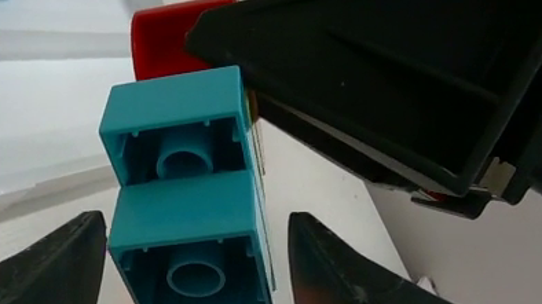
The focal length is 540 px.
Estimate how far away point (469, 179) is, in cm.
12.7
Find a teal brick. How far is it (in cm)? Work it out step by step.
Location: (190, 198)
Opposite edges: (114, 260), (266, 242)
Size in pixels = √((266 - 114)² + (260 - 242)²) = 153 px
Actual size ≈ 3.3 cm
Distance from the camera = focal length × actual size / size in pixels = 540 × 3.3 / 153 = 11.6 cm
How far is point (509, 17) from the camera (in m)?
0.14
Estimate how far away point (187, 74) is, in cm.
12.7
